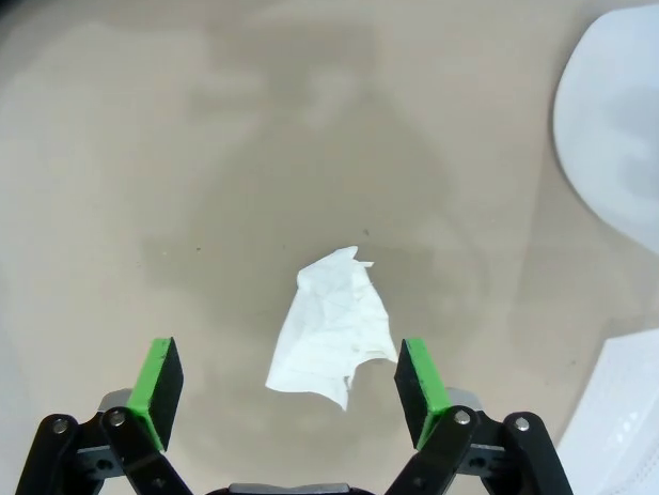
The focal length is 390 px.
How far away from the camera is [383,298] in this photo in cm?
21.2

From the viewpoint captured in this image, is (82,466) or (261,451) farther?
(261,451)

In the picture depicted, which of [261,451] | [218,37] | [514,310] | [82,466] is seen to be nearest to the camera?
[82,466]

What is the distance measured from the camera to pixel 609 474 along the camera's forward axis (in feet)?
1.059

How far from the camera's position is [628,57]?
0.132 m

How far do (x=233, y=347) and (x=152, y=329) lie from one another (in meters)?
0.051

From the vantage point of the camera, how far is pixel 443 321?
0.723ft

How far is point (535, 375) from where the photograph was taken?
0.245 metres

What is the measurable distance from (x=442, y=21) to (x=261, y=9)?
8.6 centimetres

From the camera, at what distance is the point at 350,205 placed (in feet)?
0.628

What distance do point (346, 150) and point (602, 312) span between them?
216 millimetres

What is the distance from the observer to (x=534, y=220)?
0.656 feet

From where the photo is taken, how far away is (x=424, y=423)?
4.02 inches

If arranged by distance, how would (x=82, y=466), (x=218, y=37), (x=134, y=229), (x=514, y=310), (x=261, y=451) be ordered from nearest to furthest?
(x=82, y=466)
(x=218, y=37)
(x=134, y=229)
(x=514, y=310)
(x=261, y=451)

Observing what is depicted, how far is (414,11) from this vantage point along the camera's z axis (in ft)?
0.514

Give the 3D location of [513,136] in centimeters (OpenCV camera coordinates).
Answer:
(9.6, -5.8, 18.2)

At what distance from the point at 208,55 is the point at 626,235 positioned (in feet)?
0.892

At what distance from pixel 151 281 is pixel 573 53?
0.265 m

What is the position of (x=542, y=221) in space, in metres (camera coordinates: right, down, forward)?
(0.122, -0.015, 0.200)

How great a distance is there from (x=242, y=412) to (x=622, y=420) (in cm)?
36.1

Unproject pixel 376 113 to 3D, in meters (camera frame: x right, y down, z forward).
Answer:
(0.022, -0.063, 0.175)

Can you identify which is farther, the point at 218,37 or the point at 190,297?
the point at 190,297

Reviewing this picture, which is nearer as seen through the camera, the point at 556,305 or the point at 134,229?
the point at 134,229
